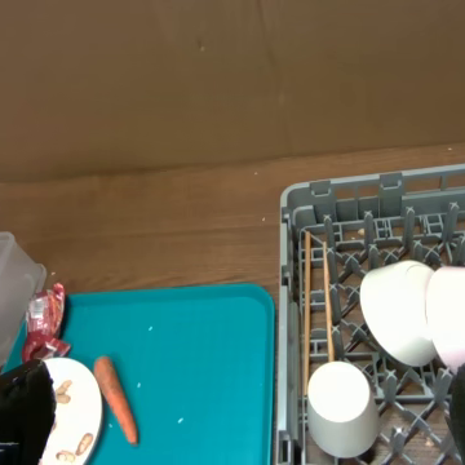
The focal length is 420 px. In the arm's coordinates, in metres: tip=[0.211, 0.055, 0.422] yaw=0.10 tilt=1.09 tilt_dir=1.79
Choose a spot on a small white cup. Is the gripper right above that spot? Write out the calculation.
Small white cup: at (345, 421)
Going straight down, the gripper lands: below the image
Offset right in the image ≈ 0.014 m
Offset up in the image ≈ 0.060 m
Image right, in the arm's axes = (cos(yaw), sin(yaw)) = (cos(0.10), sin(0.10)) = (0.995, 0.100)
Image up, in the arm's axes = (-sin(yaw), cos(yaw)) = (-0.100, 0.995)
Move = offset right × image right + offset up × image up = 0.014 × (0.995, 0.100) + 0.060 × (-0.100, 0.995) = (0.008, 0.061) m
Target = tip + move = (0.211, 0.055) + (0.008, 0.061) = (0.219, 0.116) m
Distance to move = √(0.008² + 0.061²) = 0.062 m
Lined up (within 0.02 m)? 0.062 ≥ 0.02, so no
